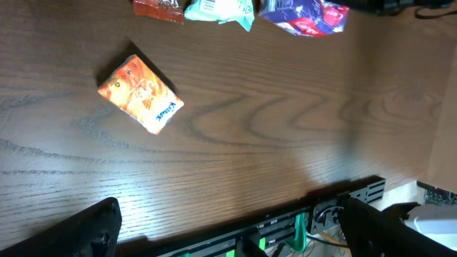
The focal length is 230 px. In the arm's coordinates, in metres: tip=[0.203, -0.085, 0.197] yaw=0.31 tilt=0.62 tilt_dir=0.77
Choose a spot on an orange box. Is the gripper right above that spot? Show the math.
Orange box: pixel (133, 88)
Spot straight below the gripper: (131, 127)
Error right in the image: about 0.000 m
Error up in the image: about 0.045 m
Image right, in the arm's axes = (cos(yaw), sin(yaw)) = (cos(0.31), sin(0.31)) = (0.952, 0.305)
Image up, in the arm's axes = (-sin(yaw), cos(yaw)) = (-0.305, 0.952)
Move = error right * image right + error up * image up = 0.000 * (0.952, 0.305) + 0.045 * (-0.305, 0.952) = (-0.014, 0.043) m
Goal = tip + move = (0.203, -0.085) + (-0.014, 0.043) = (0.189, -0.042) m
Length of the move = sqrt((-0.014)^2 + 0.043^2) = 0.045 m
Lined up (within 0.02 m)? 0.045 >= 0.02, so no
